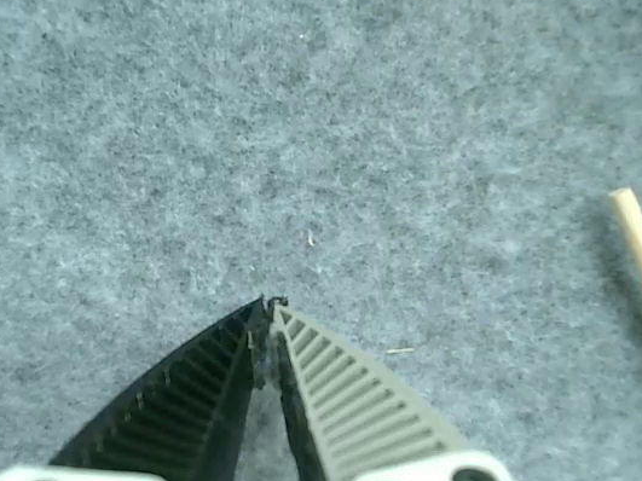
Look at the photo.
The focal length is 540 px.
- What depth would a depth sensor at the camera report for the surface at <269, 13>?
- 11.9 centimeters
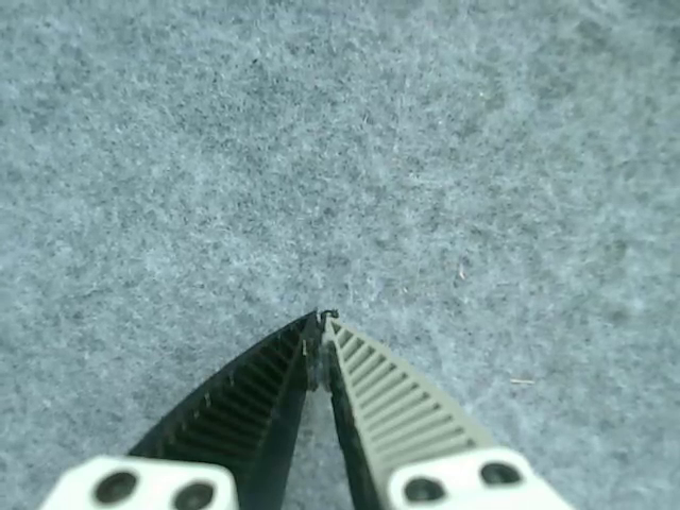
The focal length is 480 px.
- What depth would a depth sensor at the camera report for the surface at <172, 189>?
- 12.9 centimeters
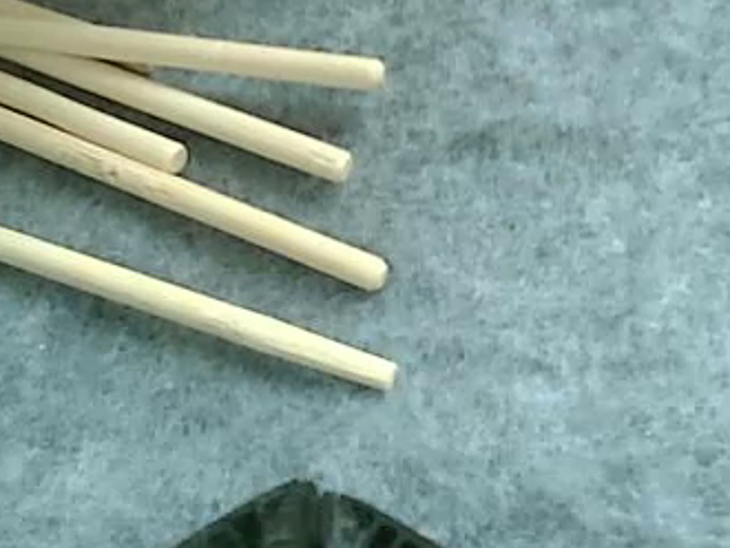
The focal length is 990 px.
- What depth would a depth sensor at the camera report for the surface at <206, 473>?
- 15.5 centimeters
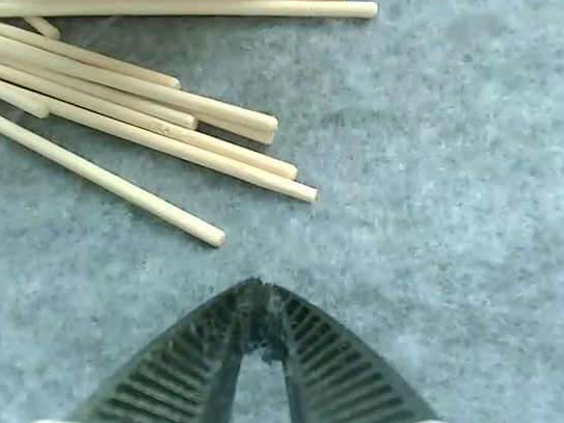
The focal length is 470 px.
- What depth would a depth sensor at the camera report for the surface at <546, 89>?
- 15.9 centimeters
